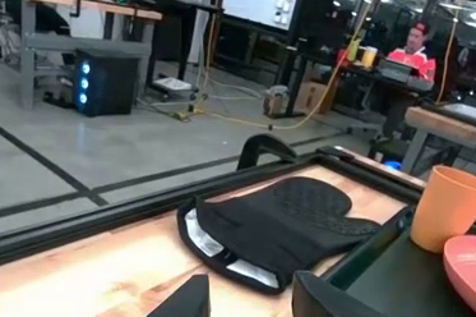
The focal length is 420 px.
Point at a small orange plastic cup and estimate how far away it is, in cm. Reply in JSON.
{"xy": [456, 197], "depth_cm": 52.1}
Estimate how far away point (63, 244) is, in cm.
39.2
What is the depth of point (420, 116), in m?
1.885
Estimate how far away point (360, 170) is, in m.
0.788
